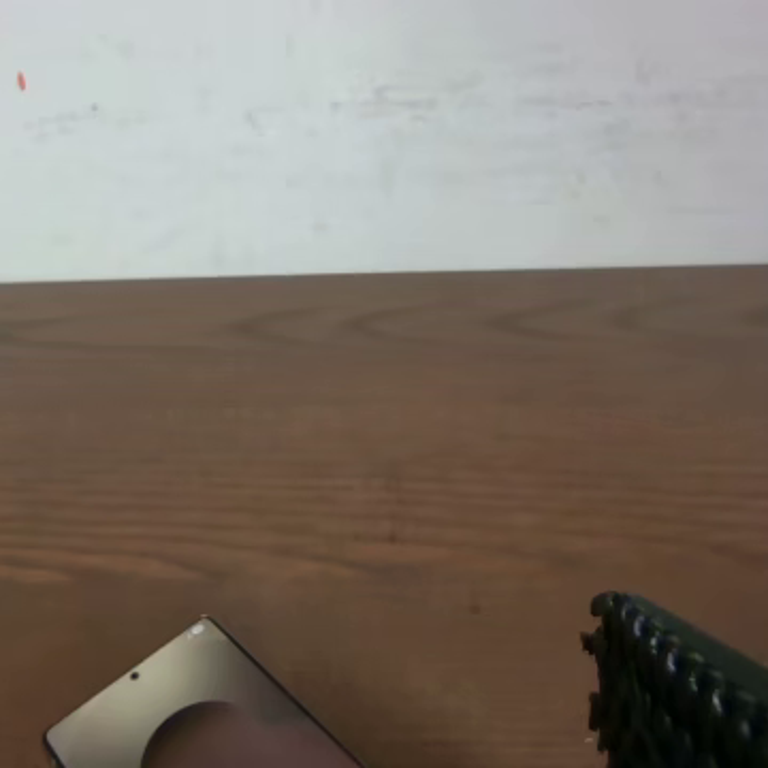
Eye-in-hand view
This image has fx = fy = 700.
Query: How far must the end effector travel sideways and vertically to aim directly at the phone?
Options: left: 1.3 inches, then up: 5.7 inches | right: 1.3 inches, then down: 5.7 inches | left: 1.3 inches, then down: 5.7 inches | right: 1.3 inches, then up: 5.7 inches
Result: left: 1.3 inches, then down: 5.7 inches
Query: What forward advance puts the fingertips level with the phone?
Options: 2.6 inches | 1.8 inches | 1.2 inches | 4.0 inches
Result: 4.0 inches
